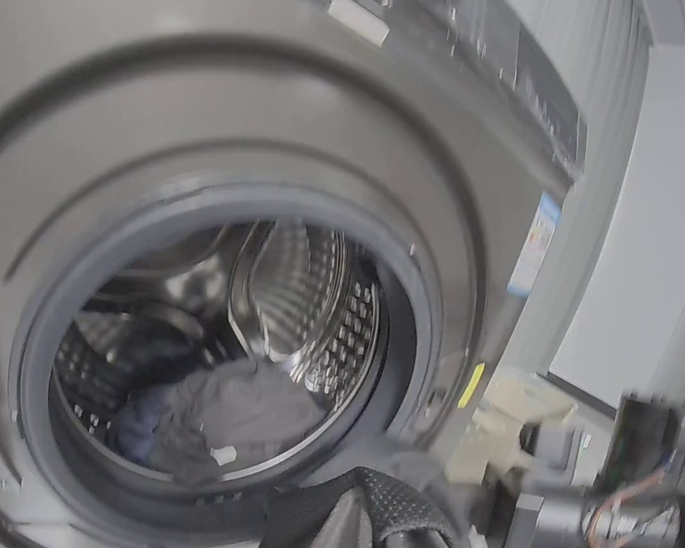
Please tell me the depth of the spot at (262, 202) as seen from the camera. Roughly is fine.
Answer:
17 centimeters.
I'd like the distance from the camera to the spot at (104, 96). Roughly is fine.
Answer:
12 centimeters.
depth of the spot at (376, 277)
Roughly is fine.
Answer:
30 centimeters.
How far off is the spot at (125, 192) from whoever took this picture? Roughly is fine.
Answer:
14 centimeters.
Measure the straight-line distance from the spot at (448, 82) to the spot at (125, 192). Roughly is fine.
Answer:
20 centimeters.
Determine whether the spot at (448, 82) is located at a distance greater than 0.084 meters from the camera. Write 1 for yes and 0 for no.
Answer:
1
